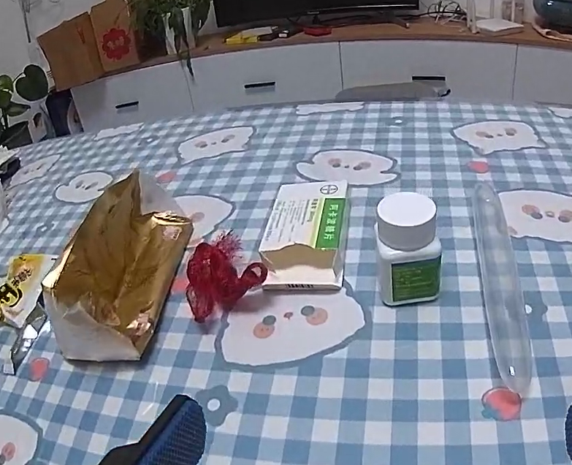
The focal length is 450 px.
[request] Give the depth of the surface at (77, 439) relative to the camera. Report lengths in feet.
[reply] 0.9 ft
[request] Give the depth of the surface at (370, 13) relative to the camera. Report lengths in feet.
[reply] 4.8 ft
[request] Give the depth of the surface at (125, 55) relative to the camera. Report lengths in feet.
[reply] 5.0 ft
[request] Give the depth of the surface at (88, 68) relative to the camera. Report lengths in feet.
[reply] 5.1 ft
